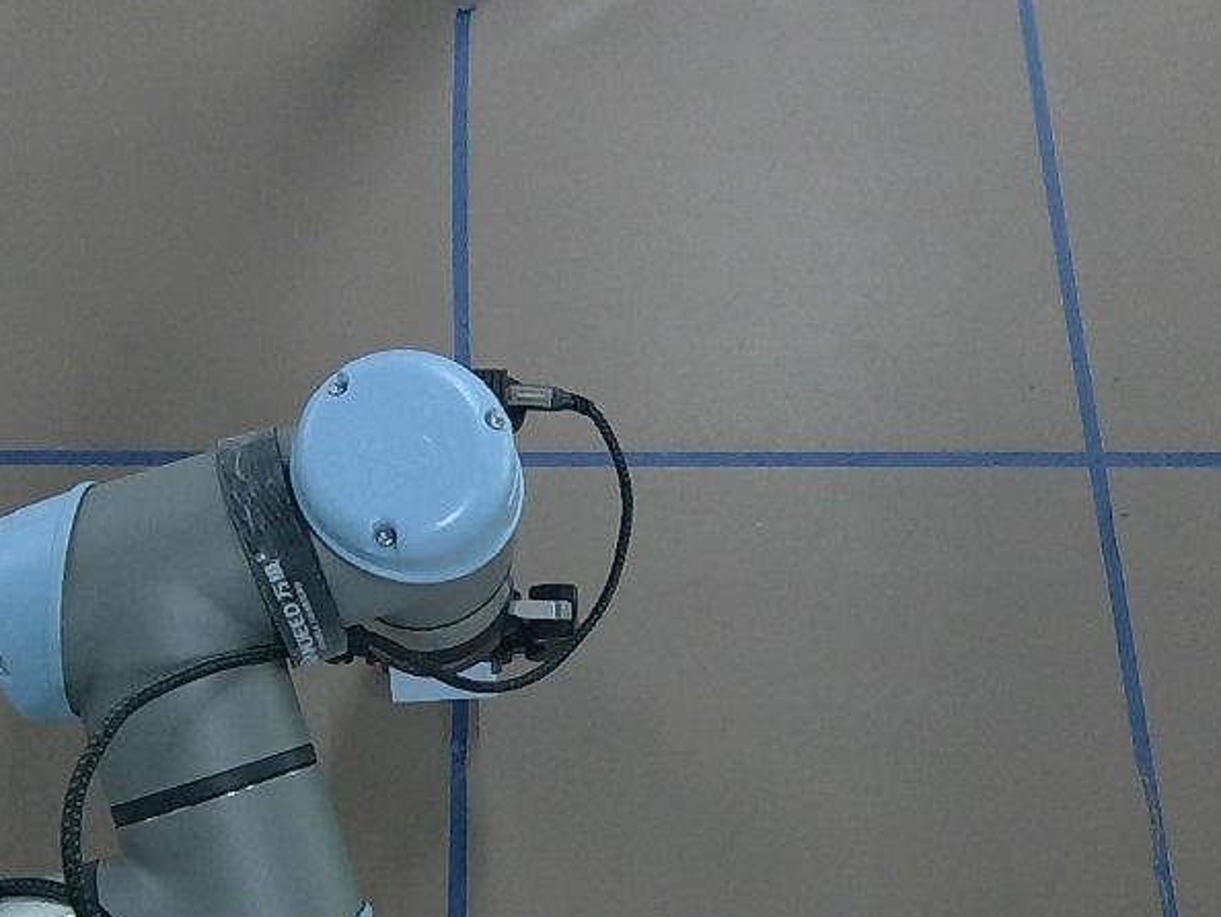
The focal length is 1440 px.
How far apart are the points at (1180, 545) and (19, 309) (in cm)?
75.0
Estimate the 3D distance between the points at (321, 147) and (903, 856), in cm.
60.1
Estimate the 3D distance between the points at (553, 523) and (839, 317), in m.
0.240
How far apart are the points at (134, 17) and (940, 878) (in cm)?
79.8
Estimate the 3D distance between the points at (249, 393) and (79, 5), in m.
0.343
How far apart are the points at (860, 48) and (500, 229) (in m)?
0.299
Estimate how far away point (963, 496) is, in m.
0.895
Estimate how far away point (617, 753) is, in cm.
83.2
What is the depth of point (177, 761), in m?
0.482
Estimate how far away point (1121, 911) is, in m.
0.801
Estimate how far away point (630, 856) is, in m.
0.814
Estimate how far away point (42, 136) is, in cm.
98.1
